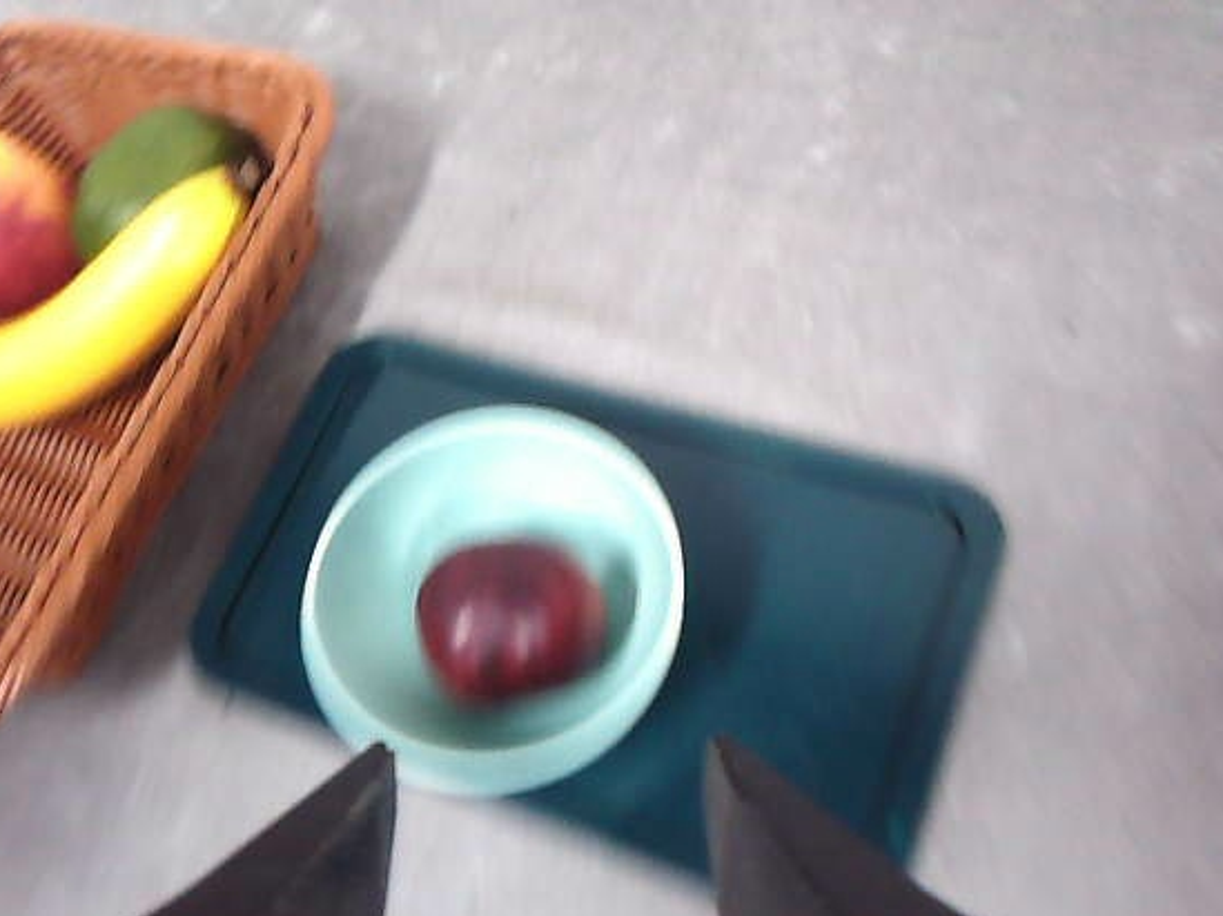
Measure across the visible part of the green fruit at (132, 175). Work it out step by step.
Actual size ≈ 7.1 cm
Edges: (73, 212), (223, 120)
Size in the image = sqrt((223 - 73)^2 + (212 - 120)^2) = 176 px
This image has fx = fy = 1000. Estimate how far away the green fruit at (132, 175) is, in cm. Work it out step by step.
Distance = focal length * actual size / size in the image = 1000 * 7.1 / 176 = 40.3 cm
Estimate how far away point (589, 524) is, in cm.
34.8
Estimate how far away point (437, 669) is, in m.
0.32
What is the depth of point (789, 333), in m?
0.39
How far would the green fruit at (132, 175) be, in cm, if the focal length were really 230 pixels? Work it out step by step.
Distance = focal length * actual size / size in the image = 230 * 7.1 / 176 = 9.3 cm
